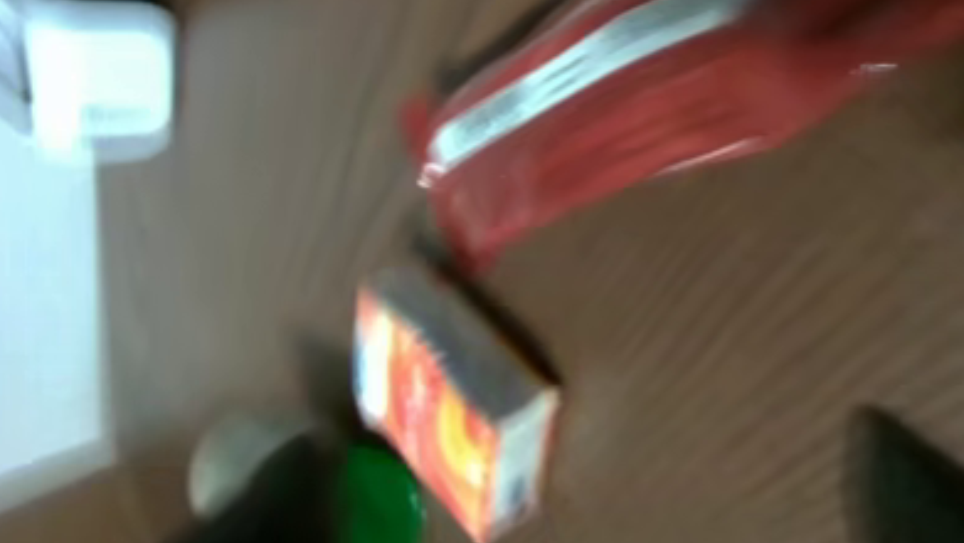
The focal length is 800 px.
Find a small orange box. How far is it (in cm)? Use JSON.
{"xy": [454, 396], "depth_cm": 22.7}
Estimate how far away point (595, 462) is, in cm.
23.3
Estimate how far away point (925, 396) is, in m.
0.149
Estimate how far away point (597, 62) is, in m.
0.171
